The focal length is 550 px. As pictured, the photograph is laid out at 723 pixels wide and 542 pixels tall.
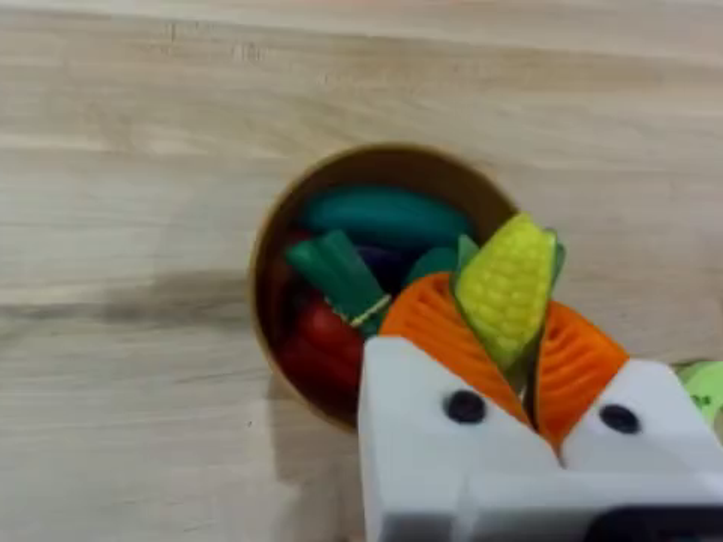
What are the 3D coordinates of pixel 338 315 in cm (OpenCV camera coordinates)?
(-1.1, 2.1, 26.1)

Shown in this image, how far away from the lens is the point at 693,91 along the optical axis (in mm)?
422

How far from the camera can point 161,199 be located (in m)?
0.326

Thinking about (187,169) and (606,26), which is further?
(606,26)

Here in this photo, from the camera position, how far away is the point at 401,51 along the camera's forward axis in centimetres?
37.8

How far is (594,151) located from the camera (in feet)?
1.292

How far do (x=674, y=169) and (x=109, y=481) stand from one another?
424 mm

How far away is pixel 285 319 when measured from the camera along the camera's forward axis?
0.911 feet

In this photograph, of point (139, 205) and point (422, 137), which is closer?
point (139, 205)

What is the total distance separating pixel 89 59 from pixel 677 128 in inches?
16.06

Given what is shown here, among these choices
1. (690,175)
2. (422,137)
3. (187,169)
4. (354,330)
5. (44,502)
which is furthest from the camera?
(690,175)

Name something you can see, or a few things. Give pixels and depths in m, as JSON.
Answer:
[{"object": "bucket", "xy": [273, 240], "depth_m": 0.256}]

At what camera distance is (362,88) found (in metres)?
0.367

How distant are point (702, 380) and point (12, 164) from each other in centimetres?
44.1

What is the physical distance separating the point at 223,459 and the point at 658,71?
0.411 meters

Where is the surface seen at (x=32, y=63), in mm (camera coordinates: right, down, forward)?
(-197, -124, 325)

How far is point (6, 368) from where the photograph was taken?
0.960ft

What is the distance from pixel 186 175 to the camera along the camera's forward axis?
0.332 meters
